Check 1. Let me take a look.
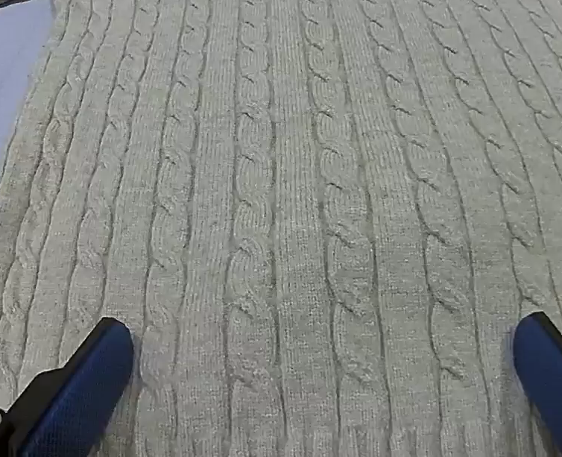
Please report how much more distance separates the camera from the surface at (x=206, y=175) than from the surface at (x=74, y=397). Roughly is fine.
roughly 47 mm
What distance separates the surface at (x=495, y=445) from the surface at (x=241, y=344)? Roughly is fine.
roughly 65 mm
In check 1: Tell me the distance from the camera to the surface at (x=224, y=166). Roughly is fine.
roughly 129 mm
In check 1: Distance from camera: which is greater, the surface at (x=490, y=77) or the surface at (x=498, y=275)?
the surface at (x=490, y=77)
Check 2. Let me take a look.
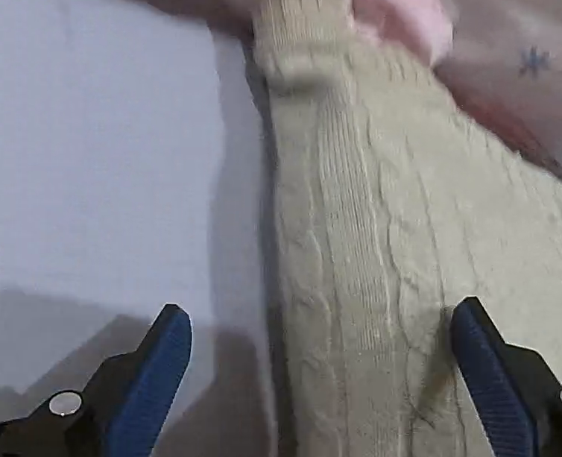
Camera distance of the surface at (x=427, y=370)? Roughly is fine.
roughly 114 mm
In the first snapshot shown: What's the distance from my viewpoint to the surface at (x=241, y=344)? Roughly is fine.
roughly 106 mm
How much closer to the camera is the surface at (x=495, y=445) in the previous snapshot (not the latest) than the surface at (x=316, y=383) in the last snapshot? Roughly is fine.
32 mm
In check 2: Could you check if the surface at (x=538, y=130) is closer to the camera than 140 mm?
no
